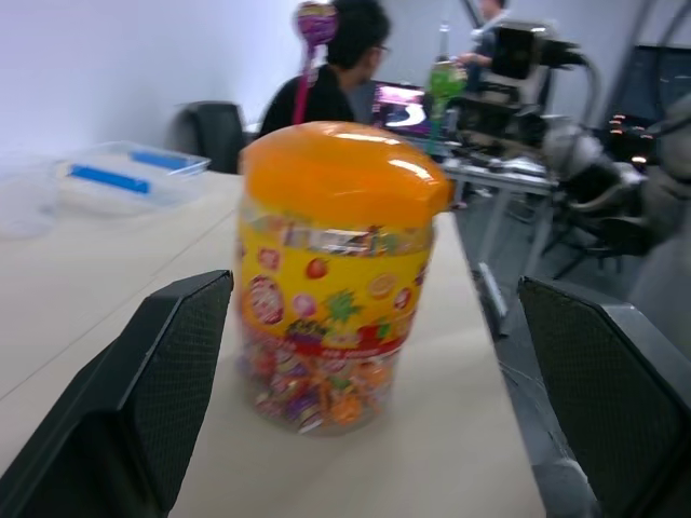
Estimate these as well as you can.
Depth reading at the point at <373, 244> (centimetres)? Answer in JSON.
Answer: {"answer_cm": 22.5}
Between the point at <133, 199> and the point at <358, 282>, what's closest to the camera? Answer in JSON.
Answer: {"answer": "point at <358, 282>"}
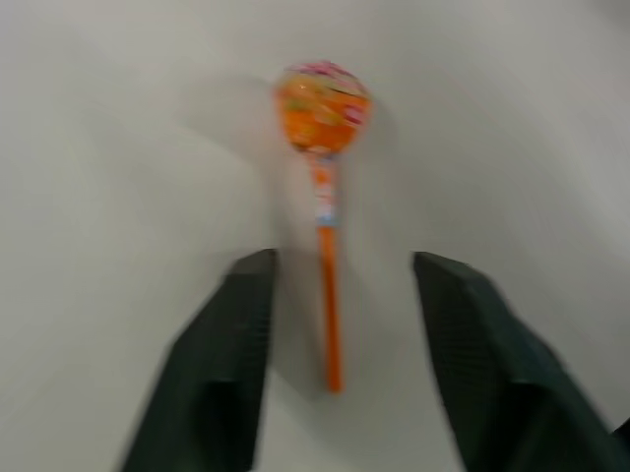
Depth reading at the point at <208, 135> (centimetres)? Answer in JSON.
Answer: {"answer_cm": 11.1}
